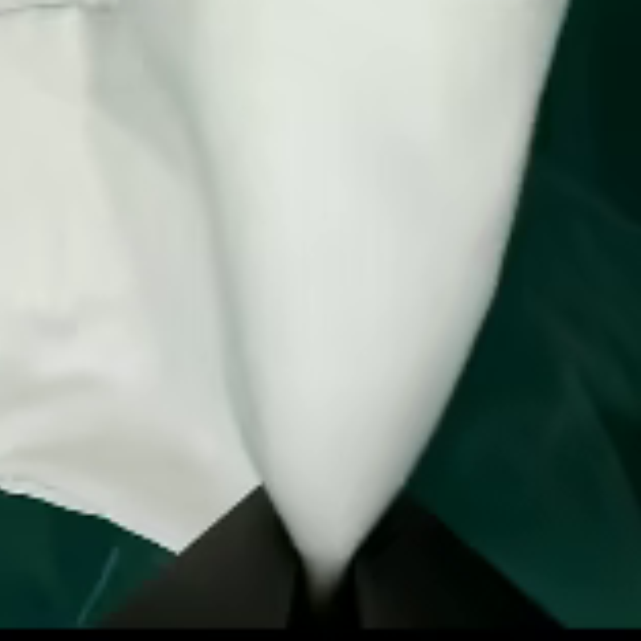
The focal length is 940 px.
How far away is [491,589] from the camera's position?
11.4 cm

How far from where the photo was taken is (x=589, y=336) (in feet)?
0.952

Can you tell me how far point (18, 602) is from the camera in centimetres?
35.6

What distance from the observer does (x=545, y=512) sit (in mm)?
291

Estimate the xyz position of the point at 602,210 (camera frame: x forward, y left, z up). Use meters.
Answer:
(0.292, -0.086, 0.034)

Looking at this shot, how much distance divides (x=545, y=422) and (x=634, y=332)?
38 millimetres

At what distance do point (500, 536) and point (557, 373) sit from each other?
0.054 metres

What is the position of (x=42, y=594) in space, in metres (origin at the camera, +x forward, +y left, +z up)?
(0.353, 0.106, -0.105)

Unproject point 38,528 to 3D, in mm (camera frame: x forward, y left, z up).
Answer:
(354, 108, -80)

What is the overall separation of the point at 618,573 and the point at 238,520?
0.185 metres

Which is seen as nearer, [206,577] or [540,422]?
[206,577]

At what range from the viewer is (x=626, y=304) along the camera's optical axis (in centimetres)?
28.7

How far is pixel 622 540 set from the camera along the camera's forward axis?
0.284m

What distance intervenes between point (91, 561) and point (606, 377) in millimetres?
195

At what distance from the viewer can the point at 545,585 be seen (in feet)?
0.952

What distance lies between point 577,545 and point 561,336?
64 millimetres

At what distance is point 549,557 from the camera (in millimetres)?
290

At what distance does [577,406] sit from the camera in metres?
0.290

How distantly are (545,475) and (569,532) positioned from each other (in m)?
0.019

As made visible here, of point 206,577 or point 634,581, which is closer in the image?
point 206,577
